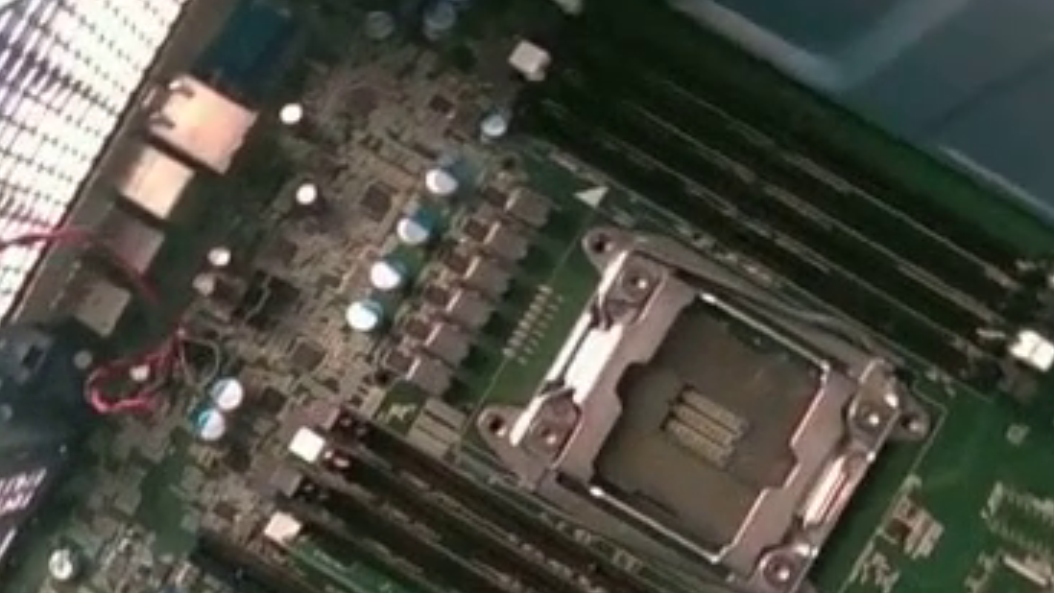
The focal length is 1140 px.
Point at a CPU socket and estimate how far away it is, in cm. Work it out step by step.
Pixel: (709, 418)
Edge pixels: (567, 343), (851, 500)
Size in the image = √((851 − 567)² + (500 − 343)²) = 325 px
Actual size ≈ 8.5 cm
Depth = focal length × actual size / size in the image = 1140 × 8.5 / 325 = 29.8 cm
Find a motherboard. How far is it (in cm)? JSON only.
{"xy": [594, 418], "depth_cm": 29.8}
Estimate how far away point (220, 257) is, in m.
0.300
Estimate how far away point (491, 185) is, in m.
0.310
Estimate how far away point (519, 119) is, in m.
0.308
